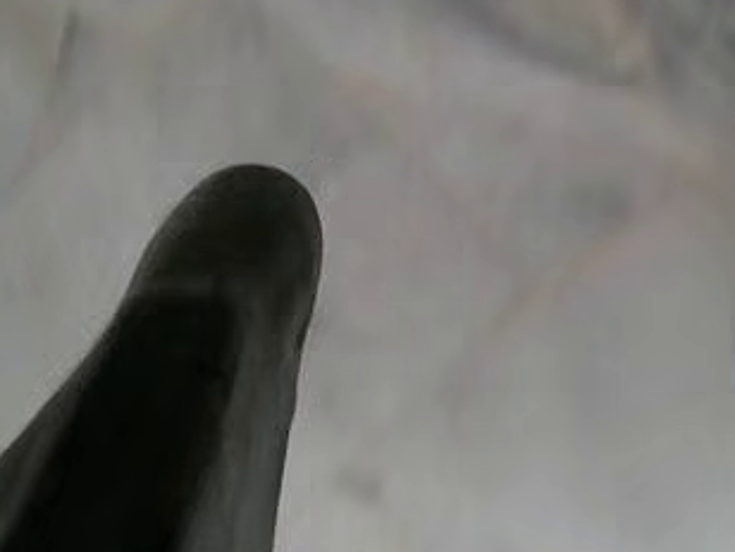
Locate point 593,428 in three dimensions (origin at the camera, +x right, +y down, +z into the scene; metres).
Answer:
(0.149, 0.100, 0.637)

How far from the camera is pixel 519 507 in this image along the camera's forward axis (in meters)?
0.66

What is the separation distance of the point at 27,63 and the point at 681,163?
48.4cm

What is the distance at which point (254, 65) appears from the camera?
667 millimetres

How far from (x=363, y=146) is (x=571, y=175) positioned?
0.14m

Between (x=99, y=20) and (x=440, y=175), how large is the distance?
10.84 inches

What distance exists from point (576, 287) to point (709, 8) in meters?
0.20

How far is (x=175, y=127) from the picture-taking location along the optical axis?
2.264 feet

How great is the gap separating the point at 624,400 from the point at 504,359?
82 mm

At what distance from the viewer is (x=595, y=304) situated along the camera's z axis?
0.63 metres

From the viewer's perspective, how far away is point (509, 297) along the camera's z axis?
2.099ft

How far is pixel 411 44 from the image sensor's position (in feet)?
2.09

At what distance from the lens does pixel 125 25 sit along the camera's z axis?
0.70m

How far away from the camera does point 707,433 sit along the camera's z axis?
61.7cm

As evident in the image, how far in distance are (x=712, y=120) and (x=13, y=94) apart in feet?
1.68

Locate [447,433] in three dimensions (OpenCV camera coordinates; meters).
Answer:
(0.055, 0.105, 0.663)

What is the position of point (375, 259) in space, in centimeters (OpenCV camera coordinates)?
(0.6, -1.2, 66.0)

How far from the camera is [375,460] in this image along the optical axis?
0.68m
